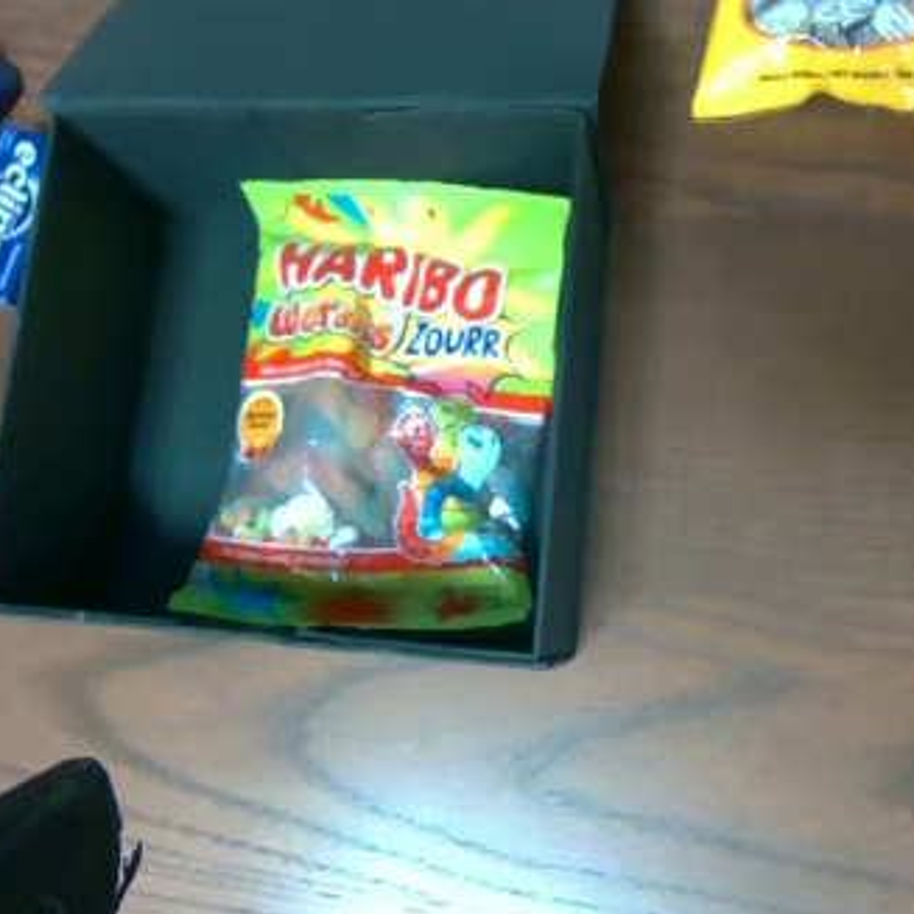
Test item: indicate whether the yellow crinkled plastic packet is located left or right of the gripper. right
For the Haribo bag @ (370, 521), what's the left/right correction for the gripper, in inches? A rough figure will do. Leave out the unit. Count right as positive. -3
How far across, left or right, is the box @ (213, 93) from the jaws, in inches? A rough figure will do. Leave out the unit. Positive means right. -5
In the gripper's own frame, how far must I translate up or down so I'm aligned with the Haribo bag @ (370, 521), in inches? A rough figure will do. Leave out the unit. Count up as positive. -3
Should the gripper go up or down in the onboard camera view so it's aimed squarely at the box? up
